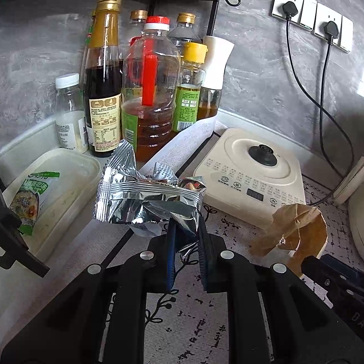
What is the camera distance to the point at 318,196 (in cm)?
27.0

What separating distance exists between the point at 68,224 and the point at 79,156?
113 mm

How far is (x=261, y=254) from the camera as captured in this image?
168mm

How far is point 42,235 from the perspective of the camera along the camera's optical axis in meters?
0.129

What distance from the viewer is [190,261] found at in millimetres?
162

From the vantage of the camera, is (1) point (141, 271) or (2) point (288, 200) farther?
(2) point (288, 200)

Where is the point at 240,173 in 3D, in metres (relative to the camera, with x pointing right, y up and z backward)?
(0.083, 0.013, -0.237)

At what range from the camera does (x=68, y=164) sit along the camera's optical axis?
0.699 feet

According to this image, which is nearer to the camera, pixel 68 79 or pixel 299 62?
pixel 68 79

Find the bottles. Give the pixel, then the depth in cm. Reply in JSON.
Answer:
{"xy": [143, 92], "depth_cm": 19.5}

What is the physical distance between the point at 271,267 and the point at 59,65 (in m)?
0.368

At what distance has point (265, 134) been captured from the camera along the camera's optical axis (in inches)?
13.13

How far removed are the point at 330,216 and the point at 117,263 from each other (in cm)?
35.4

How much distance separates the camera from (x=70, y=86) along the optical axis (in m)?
0.181

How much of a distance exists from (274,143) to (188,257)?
297 mm

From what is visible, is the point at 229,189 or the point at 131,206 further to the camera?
the point at 229,189

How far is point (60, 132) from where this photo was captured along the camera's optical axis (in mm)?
216

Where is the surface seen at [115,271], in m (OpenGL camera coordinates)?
(-0.033, -0.044, -0.072)
